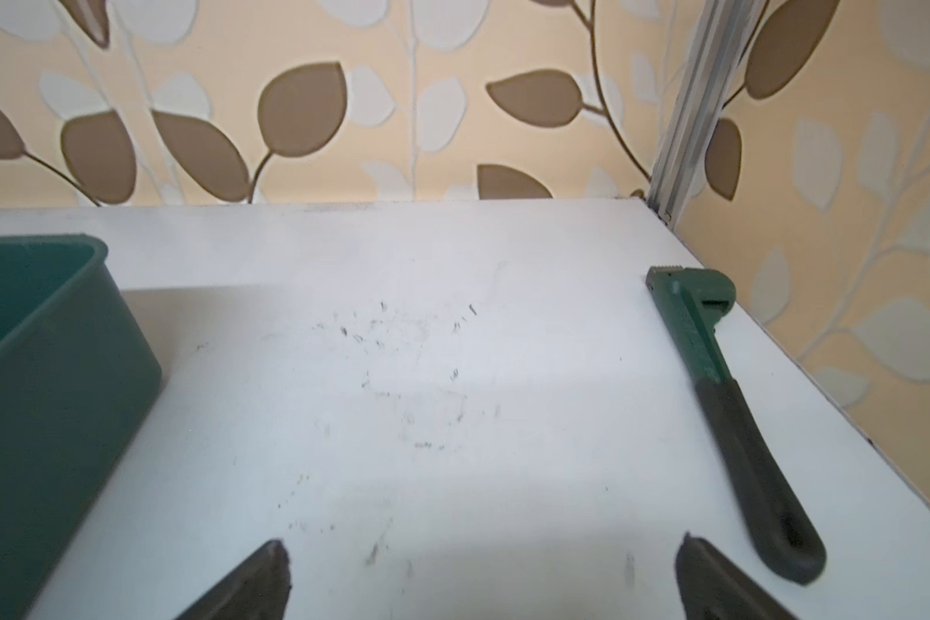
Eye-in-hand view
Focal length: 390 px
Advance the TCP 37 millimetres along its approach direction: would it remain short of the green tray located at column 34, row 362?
Yep
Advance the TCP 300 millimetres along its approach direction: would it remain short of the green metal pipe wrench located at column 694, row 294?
Nope
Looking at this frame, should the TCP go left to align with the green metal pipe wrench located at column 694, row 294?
Nope
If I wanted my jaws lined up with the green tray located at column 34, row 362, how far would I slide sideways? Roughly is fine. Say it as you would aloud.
One hundred seventy-five millimetres to the left
